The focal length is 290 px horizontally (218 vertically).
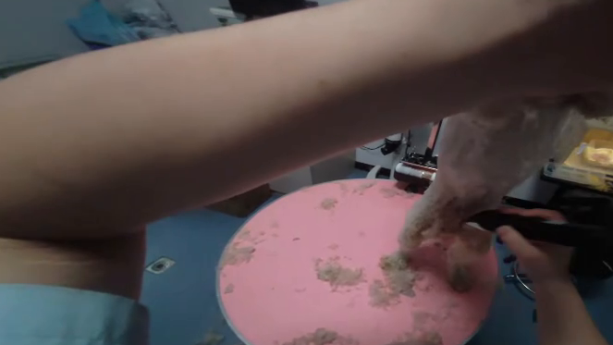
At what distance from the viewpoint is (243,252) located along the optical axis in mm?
838

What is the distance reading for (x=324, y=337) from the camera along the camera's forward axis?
596 millimetres

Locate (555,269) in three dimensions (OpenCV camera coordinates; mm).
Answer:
(279, 149, 261)

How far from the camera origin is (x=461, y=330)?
537 mm

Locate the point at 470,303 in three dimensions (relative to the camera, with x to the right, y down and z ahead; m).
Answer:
(0.367, 0.405, 0.581)

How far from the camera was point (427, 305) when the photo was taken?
1.987 ft

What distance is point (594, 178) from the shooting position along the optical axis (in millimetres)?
932

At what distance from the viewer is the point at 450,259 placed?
638 mm

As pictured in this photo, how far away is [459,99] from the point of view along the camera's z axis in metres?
0.090

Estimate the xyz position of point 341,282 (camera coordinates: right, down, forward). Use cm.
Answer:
(8.3, 34.7, 68.9)

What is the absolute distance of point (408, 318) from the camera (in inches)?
23.32

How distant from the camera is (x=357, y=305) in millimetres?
640
